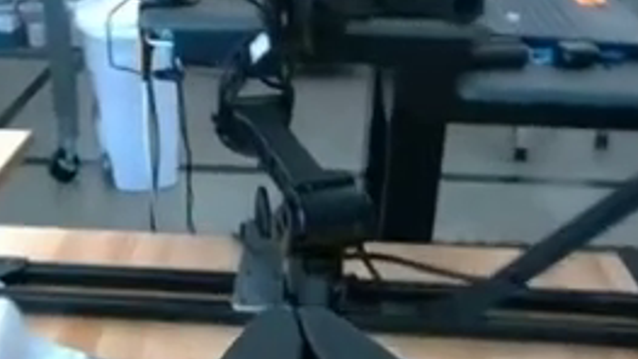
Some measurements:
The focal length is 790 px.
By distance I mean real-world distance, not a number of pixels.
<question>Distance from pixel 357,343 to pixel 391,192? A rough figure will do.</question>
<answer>1033mm.</answer>
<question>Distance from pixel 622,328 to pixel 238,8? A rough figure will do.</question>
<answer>624mm.</answer>
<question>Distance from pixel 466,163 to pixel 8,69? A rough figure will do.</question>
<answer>2205mm.</answer>
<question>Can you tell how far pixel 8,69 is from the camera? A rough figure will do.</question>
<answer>3696mm.</answer>
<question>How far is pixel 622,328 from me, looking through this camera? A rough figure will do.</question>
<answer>823mm.</answer>
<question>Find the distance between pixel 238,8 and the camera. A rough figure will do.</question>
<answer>1087mm.</answer>
